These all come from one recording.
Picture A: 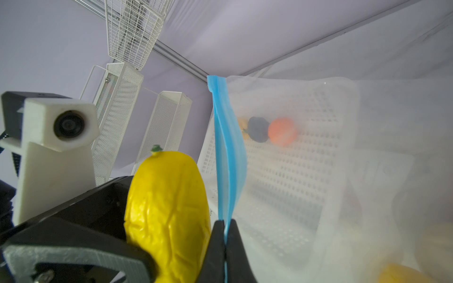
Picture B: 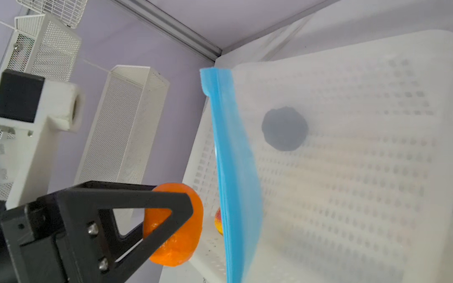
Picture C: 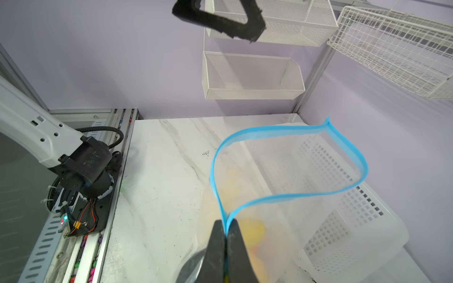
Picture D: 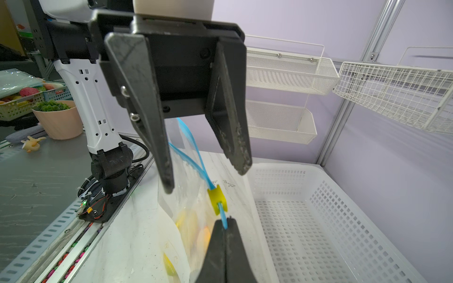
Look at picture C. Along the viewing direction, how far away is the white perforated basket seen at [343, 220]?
43.2 cm
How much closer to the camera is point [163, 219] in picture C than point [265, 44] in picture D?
17.7 cm
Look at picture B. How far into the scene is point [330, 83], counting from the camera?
32.7 cm
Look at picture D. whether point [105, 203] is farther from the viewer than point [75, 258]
yes
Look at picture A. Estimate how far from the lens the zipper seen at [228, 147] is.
7.9 cm
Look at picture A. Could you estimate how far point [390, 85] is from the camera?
25.9 cm
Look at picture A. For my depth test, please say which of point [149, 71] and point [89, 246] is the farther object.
point [149, 71]
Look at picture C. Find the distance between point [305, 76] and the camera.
69.2 cm
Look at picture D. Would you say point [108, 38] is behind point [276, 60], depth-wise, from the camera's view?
no
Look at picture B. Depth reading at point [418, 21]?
33.7 cm
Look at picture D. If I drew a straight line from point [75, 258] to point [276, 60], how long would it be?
73.9 cm
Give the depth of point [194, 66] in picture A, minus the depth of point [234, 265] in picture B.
63.4 cm
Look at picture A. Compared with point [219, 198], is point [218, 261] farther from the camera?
no
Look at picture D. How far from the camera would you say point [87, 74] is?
33.5 cm
